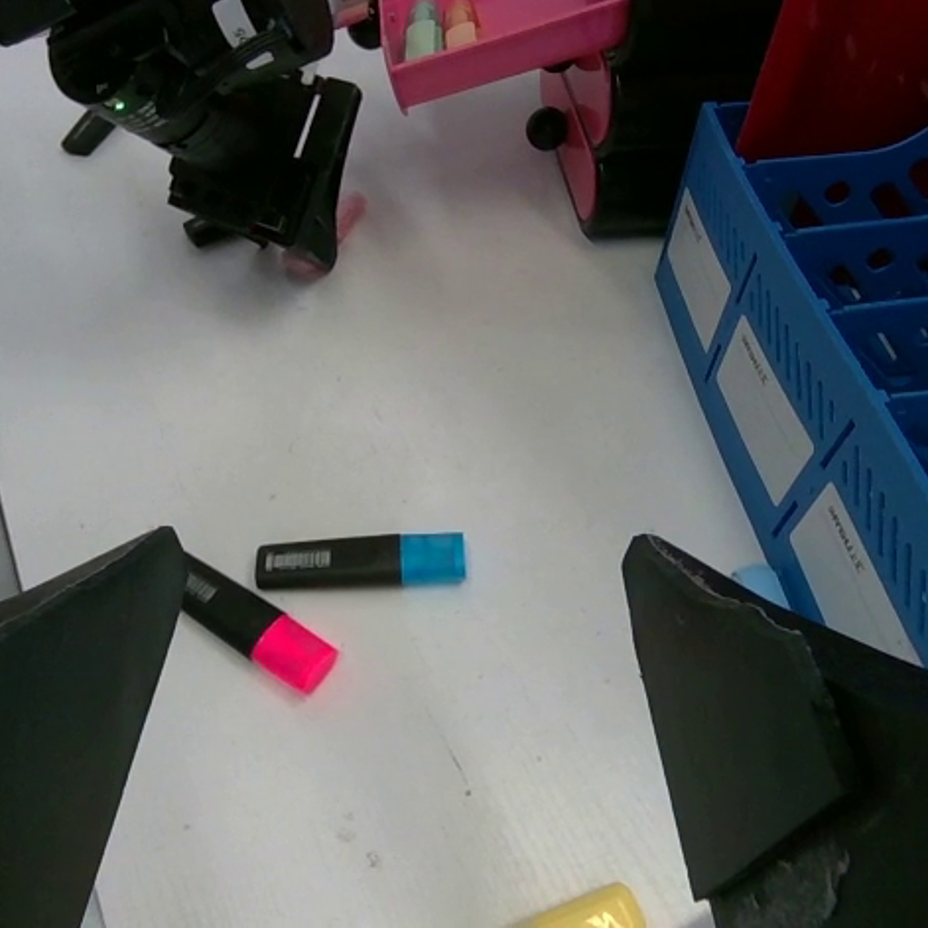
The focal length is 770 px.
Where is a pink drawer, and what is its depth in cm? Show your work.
Pixel: (550, 22)
Opposite edges: (383, 46), (611, 46)
Apparent size = 611 - 383 = 228 px
Real size ≈ 13.3 cm
Depth = focal length · real size / apparent size = 770 · 13.3 / 228 = 44.9 cm
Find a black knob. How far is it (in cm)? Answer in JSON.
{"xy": [546, 125], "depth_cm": 55.5}
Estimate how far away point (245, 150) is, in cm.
41.3
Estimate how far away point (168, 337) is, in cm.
49.1
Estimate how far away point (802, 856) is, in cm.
8.1
